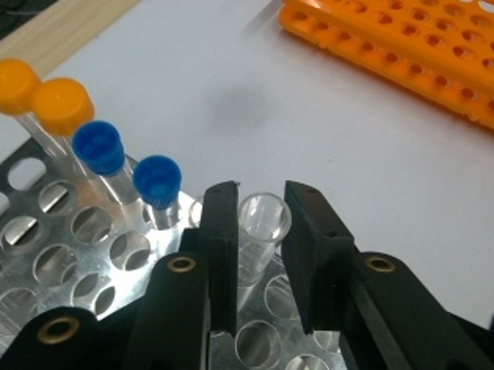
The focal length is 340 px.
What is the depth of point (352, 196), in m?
0.252
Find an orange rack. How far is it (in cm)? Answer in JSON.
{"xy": [469, 50], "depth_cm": 25.5}
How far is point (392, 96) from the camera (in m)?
0.295
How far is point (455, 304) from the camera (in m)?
0.219
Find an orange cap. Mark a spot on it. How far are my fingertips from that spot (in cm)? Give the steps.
Where the fingertips would meet: at (260, 207), depth ≈ 11.2 cm
Orange cap: at (63, 110), depth ≈ 12.6 cm
Forward = object depth − fingertip depth = 12.6 − 11.2 = 1.4 cm
Right of the fingertips ≈ -7.2 cm
Down from the fingertips ≈ -3.5 cm
Distance = √(forward² + right² + down²) = √(1.4² + (-7.2)² + (-3.5)²) = 8.1 cm
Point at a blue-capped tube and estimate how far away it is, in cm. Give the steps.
Pixel: (156, 176)
Edge pixels: (138, 192), (177, 192)
Apparent size = 177 − 138 = 39 px
Physical size ≈ 1.3 cm
Depth = focal length × physical size ÷ apparent size = 340 × 1.3 ÷ 39 = 11.3 cm
